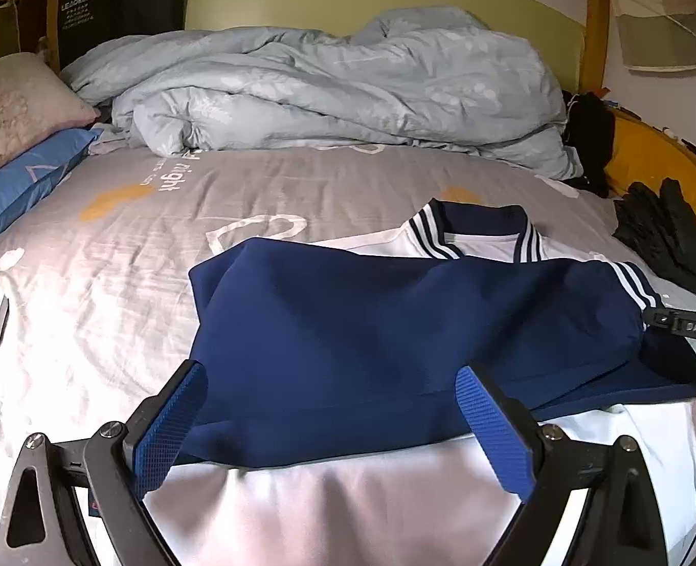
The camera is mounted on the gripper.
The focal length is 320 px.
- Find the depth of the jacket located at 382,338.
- Depth: 8.8 in.
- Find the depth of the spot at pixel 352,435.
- Depth: 5.9 in.
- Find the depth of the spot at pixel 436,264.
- Depth: 11.9 in.
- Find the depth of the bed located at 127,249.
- Depth: 11.9 in.
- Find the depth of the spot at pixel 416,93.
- Depth: 22.4 in.
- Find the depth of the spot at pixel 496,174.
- Depth: 22.1 in.
